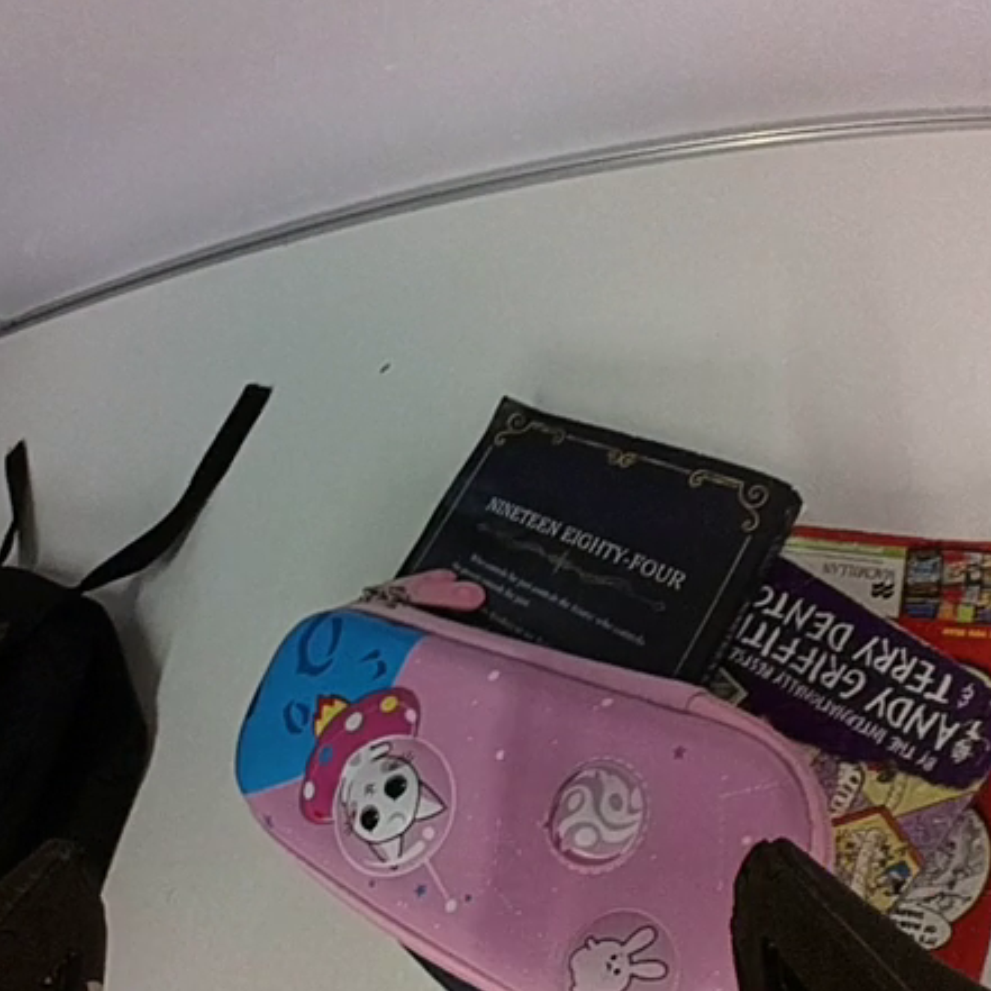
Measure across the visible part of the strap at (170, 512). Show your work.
True span ≈ 15.5 cm
Endpoints: (114, 580), (268, 396)
Span in the image = √((268 − 114)² + (580 − 396)²) = 240 px
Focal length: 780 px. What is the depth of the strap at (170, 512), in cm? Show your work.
Distance from the camera = focal length × true span ÷ span in the image = 780 × 15.5 ÷ 240 = 50.4 cm
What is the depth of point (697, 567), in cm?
25.3
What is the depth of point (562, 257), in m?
0.428
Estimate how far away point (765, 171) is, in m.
0.392
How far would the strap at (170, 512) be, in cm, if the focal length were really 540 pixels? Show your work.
Distance from the camera = focal length × true span ÷ span in the image = 540 × 15.5 ÷ 240 = 34.9 cm
